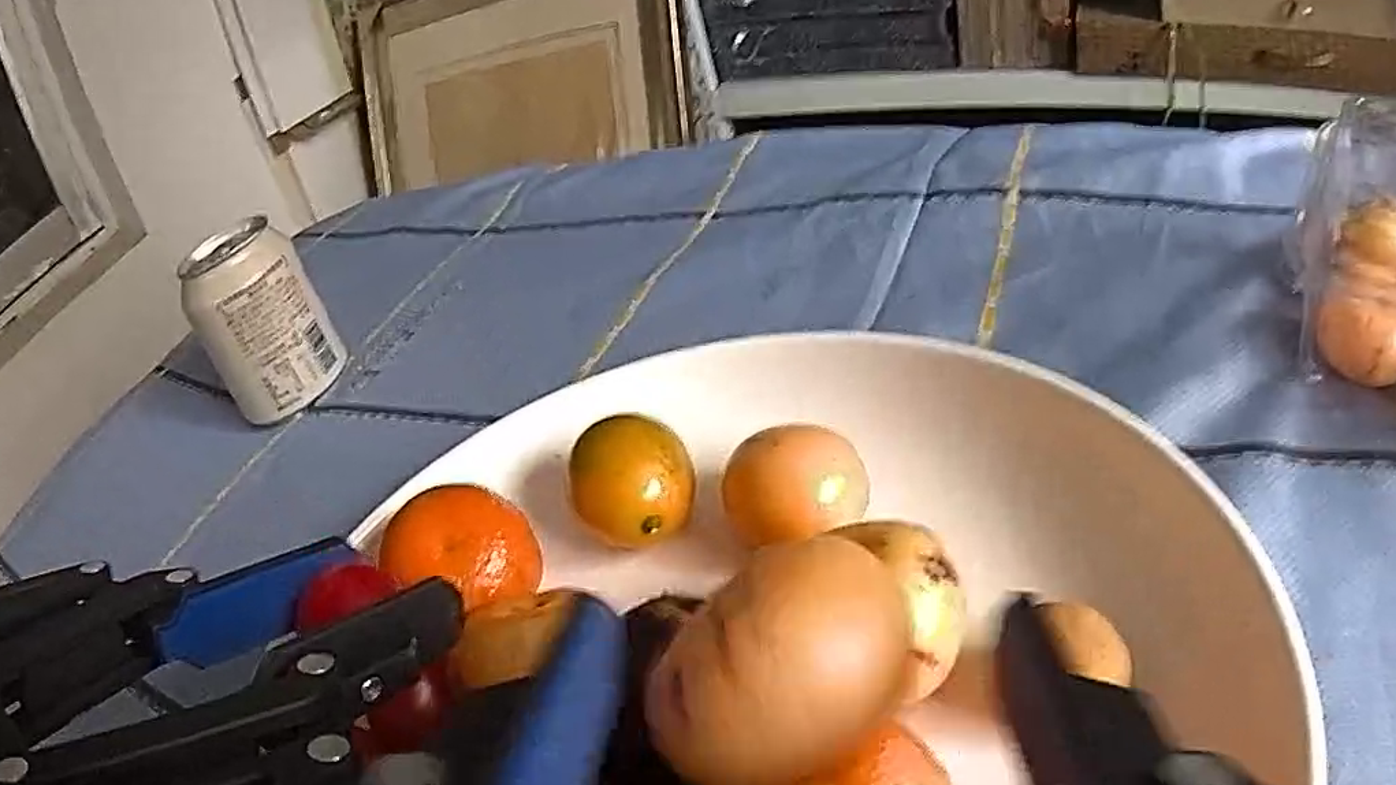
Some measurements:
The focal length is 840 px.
[request] Compared with 2 cm, is the small orange fruit located at 635,482 narrower?
1) No 2) Yes
[reply] 1)
[request] Which way along the image's horizontal axis does the white plate located at 1053,494 need to go to meet the small orange fruit located at 635,482? Pick left or right.
1) right 2) left
[reply] 2)
